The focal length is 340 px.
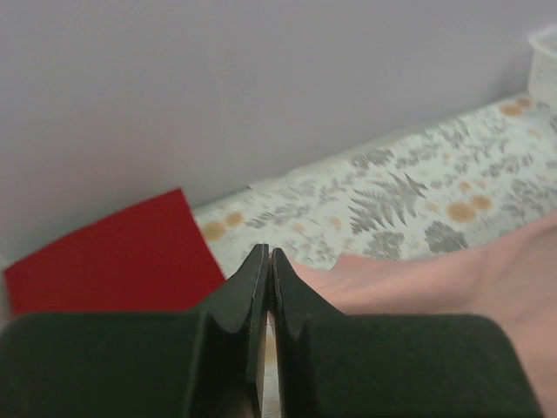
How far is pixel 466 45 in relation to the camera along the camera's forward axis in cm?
56.5

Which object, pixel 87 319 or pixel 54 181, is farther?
pixel 54 181

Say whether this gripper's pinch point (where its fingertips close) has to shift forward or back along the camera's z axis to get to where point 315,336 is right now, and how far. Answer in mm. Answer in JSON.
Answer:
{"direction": "back", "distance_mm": 117}

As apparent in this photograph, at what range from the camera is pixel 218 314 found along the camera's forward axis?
0.075 meters

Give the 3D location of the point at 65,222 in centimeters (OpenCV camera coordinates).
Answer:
(-30.8, 1.5, 50.6)

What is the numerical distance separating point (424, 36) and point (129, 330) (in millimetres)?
613

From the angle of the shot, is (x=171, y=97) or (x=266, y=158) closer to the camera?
(x=171, y=97)

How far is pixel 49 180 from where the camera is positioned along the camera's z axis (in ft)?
1.460

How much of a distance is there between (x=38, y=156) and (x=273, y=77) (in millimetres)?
317

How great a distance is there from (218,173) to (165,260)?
0.183 meters

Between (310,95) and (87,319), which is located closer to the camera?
(87,319)

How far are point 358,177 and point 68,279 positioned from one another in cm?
45.8

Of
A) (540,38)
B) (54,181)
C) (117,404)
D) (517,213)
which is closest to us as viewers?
(117,404)

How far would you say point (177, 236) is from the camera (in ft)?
1.513

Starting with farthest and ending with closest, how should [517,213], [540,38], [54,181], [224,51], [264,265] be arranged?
[540,38] > [517,213] > [54,181] > [224,51] > [264,265]

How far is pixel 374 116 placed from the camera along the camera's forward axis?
0.603 meters

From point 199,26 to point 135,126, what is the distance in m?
0.149

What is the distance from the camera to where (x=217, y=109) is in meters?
0.473

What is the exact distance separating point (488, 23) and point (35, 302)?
0.782 meters

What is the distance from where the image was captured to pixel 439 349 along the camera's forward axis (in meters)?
0.031

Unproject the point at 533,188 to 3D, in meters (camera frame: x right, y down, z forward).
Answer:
(0.417, -0.038, 0.538)

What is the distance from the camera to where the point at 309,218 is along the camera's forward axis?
1.779ft

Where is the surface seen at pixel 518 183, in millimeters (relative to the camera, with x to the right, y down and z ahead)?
(400, -47, 546)

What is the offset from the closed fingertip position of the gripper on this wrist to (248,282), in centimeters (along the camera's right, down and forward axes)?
(-0.5, 0.2, -5.0)

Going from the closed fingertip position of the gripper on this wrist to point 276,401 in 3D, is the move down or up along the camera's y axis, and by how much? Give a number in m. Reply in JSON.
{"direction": "down", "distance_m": 0.021}

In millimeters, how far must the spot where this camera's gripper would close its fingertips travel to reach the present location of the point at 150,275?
317

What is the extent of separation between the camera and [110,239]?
1.511 ft
